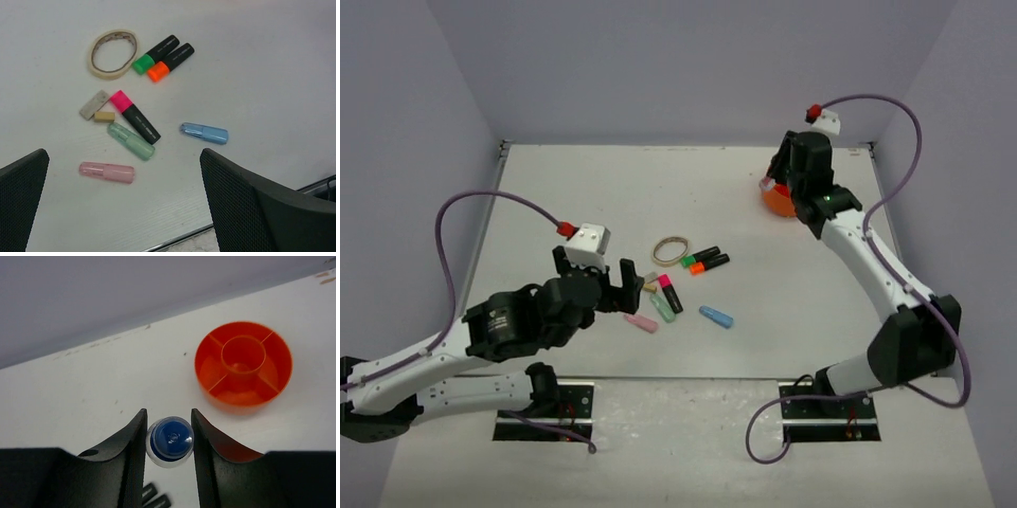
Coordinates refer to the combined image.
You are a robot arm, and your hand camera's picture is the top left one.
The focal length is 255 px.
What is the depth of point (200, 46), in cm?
49.5
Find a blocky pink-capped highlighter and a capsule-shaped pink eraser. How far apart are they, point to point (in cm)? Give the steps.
Blocky pink-capped highlighter: at (134, 116), depth ~ 41.8 cm
Capsule-shaped pink eraser: at (107, 172), depth ~ 39.0 cm
Gap across the image ~ 9.6 cm
Depth gap = 41.8 - 39.0 = 2.8 cm
Total distance = sqrt(gap across the image**2 + depth gap**2) = sqrt(9.6**2 + 2.8**2) = 10.0 cm
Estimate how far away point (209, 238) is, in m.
0.40
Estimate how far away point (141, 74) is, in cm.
44.9
